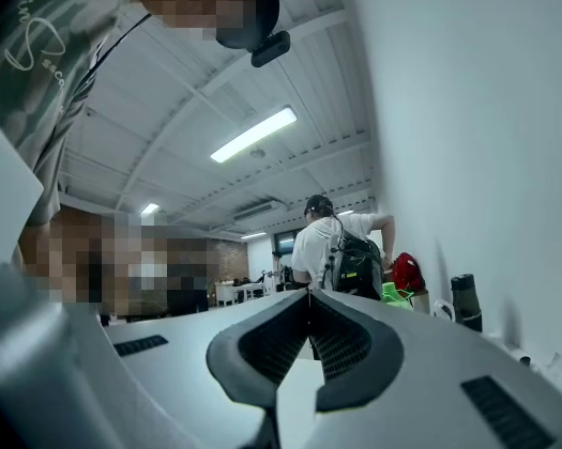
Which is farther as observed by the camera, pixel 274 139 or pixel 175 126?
pixel 274 139

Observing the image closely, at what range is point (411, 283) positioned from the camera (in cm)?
107.9

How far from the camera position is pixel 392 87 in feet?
2.096

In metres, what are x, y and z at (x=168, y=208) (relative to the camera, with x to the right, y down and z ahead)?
(-2.984, -0.354, 3.969)

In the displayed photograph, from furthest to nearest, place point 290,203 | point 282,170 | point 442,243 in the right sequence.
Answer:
point 290,203, point 282,170, point 442,243

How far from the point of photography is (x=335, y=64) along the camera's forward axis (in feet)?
3.659

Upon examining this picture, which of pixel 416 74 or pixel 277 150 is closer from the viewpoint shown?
pixel 416 74

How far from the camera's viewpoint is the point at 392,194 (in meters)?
1.693

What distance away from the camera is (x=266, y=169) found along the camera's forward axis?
9.395ft

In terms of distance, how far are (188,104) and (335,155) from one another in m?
2.082

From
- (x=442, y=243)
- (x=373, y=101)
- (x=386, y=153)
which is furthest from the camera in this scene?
(x=386, y=153)

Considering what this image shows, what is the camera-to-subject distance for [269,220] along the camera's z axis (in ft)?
15.075

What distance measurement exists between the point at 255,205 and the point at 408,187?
3.558 meters

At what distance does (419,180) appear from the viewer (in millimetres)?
783

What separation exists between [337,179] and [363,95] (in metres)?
1.978

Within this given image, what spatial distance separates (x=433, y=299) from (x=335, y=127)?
7.581 feet

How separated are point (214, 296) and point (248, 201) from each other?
325.4cm

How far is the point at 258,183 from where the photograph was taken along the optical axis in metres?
2.954

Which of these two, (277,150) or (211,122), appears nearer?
(211,122)

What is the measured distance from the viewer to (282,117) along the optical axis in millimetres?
1360

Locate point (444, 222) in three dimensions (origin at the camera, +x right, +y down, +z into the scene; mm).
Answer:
(831, 12, 581)

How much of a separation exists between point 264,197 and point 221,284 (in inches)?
121.88

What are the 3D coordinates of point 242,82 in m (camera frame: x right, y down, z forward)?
(-0.456, -1.436, 1.323)
